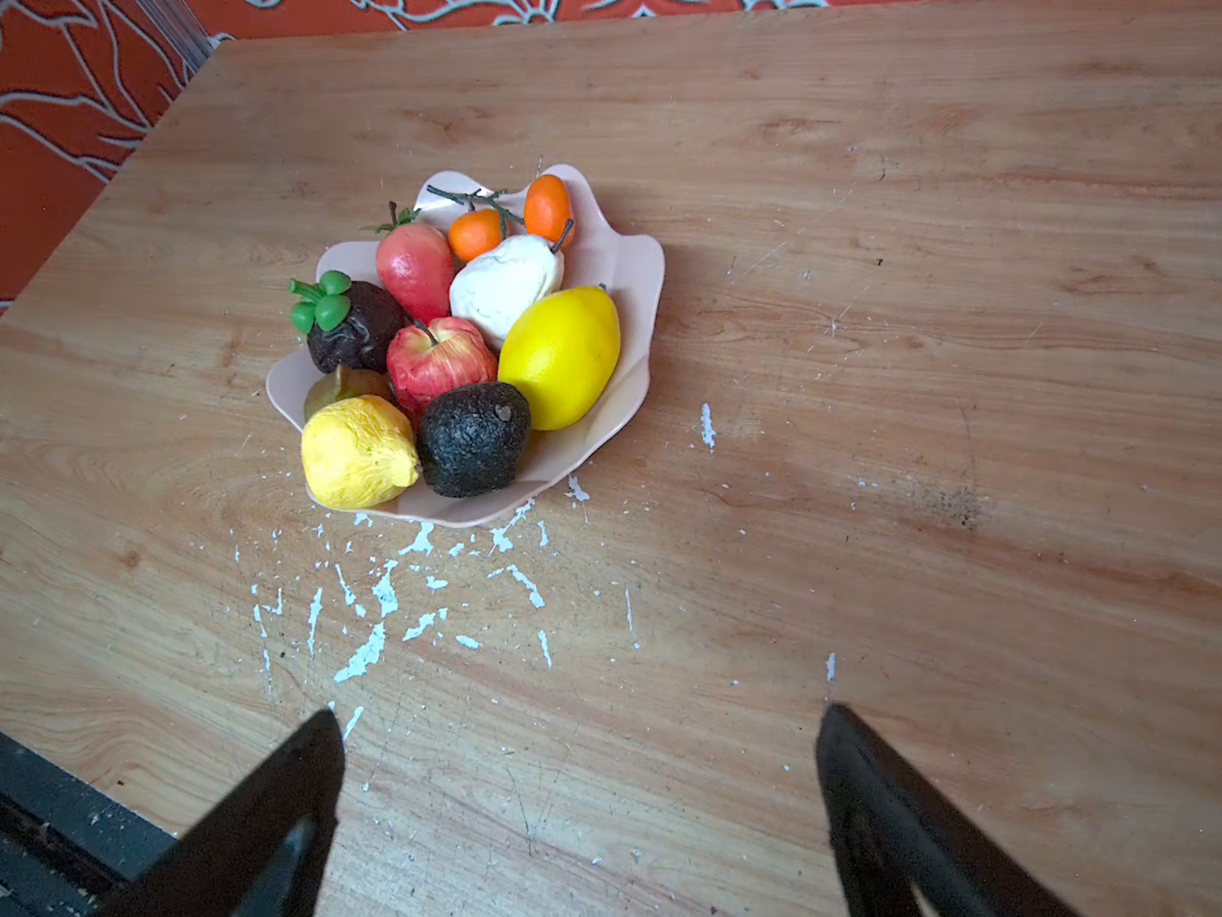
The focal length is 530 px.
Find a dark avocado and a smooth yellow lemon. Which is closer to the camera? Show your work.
Dark avocado: at (475, 439), depth ≈ 25.7 cm
Smooth yellow lemon: at (558, 358), depth ≈ 29.0 cm
Compare the depths: 25.7 < 29.0
Answer: dark avocado
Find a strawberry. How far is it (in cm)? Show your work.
Pixel: (418, 269)
Edges: (387, 289), (443, 237)
Size in the image = √((443 − 387)² + (289 − 237)²) = 76 px
Physical size ≈ 4.8 cm
Distance = focal length × physical size ÷ size in the image = 530 × 4.8 ÷ 76 = 33.5 cm
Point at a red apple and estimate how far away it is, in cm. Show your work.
Pixel: (437, 369)
Edges: (393, 386), (483, 335)
Size in the image = √((483 − 393)² + (386 − 335)²) = 103 px
Physical size ≈ 5.9 cm
Distance = focal length × physical size ÷ size in the image = 530 × 5.9 ÷ 103 = 30.4 cm
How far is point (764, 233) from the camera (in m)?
0.386
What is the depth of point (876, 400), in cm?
31.6
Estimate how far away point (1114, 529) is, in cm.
26.2
